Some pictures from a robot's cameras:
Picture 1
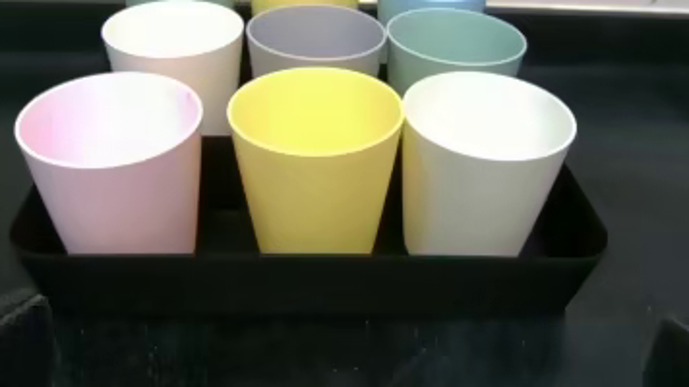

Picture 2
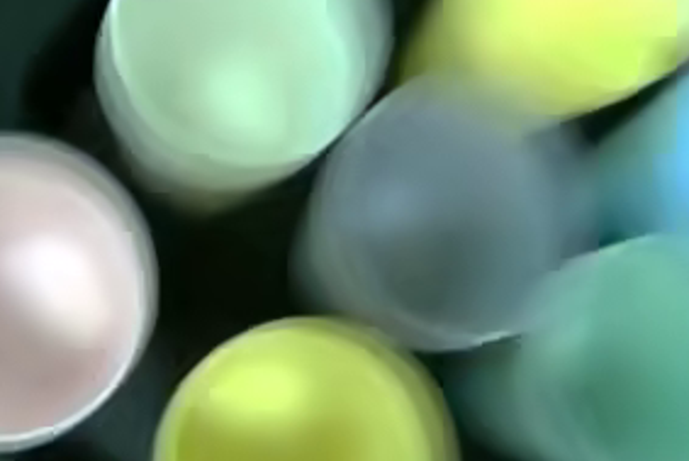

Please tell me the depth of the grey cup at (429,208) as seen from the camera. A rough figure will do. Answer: 10 inches
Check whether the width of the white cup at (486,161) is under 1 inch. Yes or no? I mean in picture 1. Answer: No
